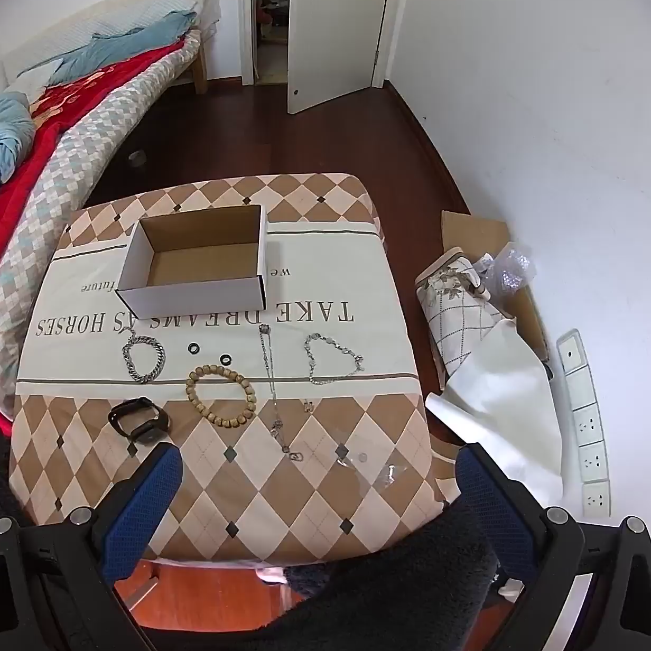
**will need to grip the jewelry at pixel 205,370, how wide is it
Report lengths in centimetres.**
Around 6.3 centimetres across.

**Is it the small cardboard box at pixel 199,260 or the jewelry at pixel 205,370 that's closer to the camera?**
Should be the jewelry.

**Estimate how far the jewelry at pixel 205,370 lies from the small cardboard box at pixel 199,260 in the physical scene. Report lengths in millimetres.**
It's about 169 millimetres.

